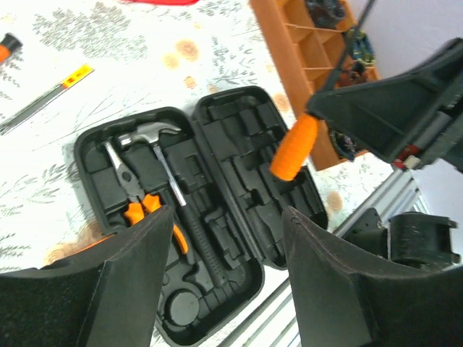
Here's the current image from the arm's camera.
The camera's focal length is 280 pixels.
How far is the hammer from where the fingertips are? 20.8cm
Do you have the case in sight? yes
